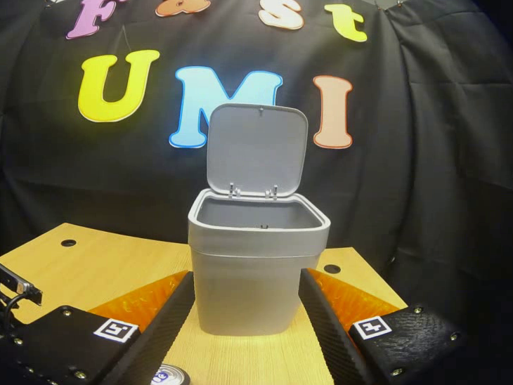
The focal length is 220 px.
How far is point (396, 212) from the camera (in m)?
0.776
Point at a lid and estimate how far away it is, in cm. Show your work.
Pixel: (258, 132)
Endpoints: (207, 147), (304, 153)
Size in pixels = √((304 − 207)² + (153 − 147)²) = 97 px
Real size ≈ 18.7 cm
Distance from the camera = focal length × real size ÷ size in pixels = 220 × 18.7 ÷ 97 = 42.4 cm
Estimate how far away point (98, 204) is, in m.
0.640
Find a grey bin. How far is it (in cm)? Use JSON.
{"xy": [264, 232], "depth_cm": 25.3}
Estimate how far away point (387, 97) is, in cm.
70.6
